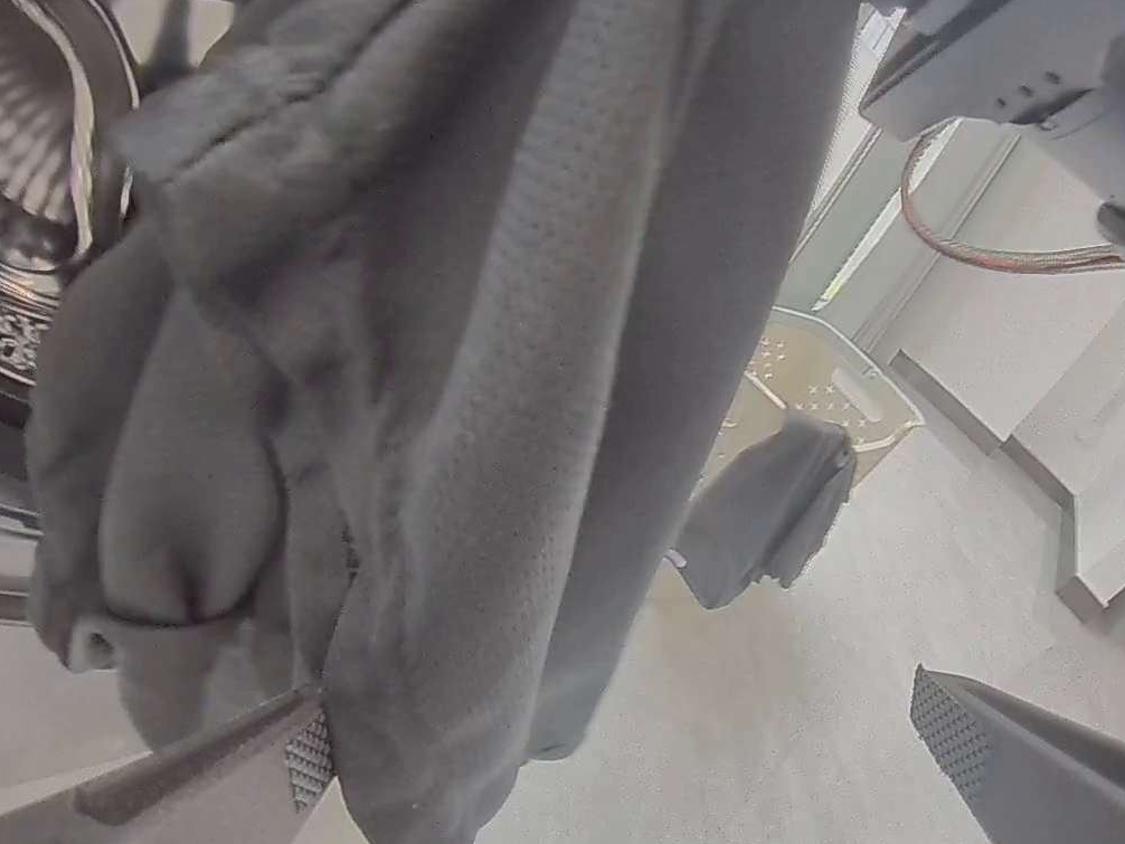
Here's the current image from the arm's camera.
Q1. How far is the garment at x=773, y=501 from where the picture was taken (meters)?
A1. approx. 0.600 m

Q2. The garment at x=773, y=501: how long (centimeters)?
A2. approx. 24.8 cm

